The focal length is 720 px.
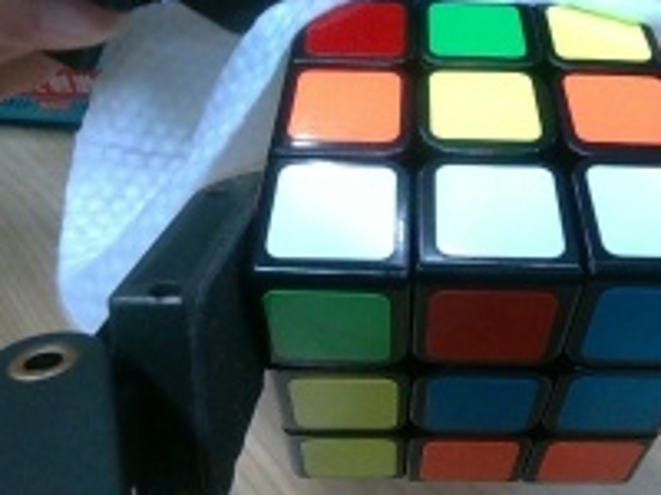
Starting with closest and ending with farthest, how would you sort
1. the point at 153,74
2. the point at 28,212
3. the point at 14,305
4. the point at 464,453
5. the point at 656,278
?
the point at 656,278 → the point at 464,453 → the point at 153,74 → the point at 14,305 → the point at 28,212

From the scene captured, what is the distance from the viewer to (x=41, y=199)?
0.266m

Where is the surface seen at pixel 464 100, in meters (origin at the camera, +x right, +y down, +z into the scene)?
(0.018, -0.019, 0.092)

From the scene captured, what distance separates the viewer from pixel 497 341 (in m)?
0.085

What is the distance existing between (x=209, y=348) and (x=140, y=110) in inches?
3.51

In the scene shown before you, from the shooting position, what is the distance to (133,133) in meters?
0.150

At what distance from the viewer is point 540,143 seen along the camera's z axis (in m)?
0.087

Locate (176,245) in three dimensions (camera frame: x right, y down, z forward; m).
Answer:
(-0.016, 0.000, 0.078)

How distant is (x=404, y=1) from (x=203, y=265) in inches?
2.60

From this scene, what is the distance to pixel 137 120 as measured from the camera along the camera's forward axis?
149mm

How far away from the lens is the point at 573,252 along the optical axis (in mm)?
78

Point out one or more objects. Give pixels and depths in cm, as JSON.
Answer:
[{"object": "scrambled colour cube", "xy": [484, 229], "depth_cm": 8.0}, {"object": "wipe", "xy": [153, 163], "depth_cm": 14.9}]

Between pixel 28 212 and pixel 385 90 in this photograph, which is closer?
pixel 385 90

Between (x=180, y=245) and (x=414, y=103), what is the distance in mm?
35

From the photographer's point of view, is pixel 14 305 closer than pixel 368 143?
No

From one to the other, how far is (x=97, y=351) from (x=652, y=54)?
8.1cm

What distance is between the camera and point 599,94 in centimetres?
9.2

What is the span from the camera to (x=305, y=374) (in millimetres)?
91
